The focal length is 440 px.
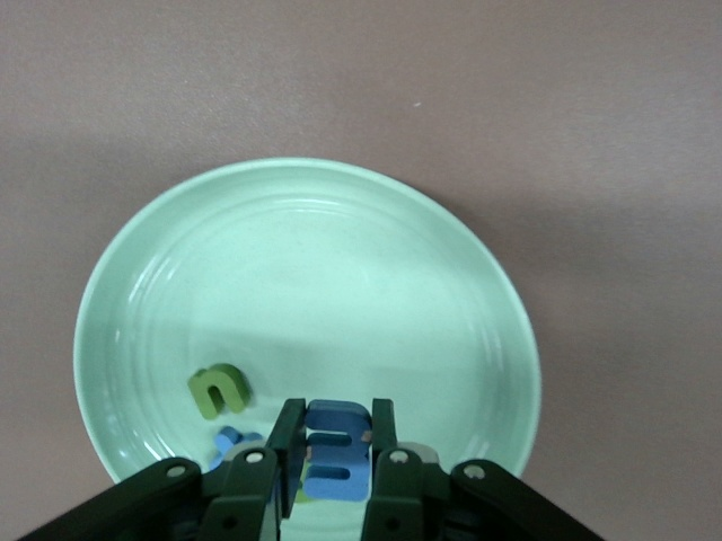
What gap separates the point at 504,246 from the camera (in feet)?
0.63

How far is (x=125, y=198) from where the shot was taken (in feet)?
0.65

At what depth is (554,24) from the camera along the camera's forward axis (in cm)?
17.0

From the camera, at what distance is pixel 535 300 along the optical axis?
19.7 centimetres

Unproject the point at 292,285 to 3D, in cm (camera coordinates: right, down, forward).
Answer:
(-3.2, 0.5, 19.7)

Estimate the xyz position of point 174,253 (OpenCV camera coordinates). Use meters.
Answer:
(-0.084, -0.010, 0.191)

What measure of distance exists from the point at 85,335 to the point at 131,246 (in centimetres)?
4.6

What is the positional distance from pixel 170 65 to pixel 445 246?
0.14 metres

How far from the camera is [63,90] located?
188 mm

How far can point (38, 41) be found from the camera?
0.18 m

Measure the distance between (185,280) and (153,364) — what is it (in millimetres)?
46

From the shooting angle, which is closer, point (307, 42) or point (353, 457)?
point (353, 457)

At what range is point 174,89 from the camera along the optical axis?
0.18m

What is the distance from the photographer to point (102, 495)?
100mm

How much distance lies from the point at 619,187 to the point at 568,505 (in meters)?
0.16

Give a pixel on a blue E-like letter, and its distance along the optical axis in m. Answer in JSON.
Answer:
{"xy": [336, 449], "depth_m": 0.149}

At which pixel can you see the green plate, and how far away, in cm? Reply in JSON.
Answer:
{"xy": [306, 260], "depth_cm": 19.4}

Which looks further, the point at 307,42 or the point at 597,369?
the point at 597,369

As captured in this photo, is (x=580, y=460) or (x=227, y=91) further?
(x=580, y=460)
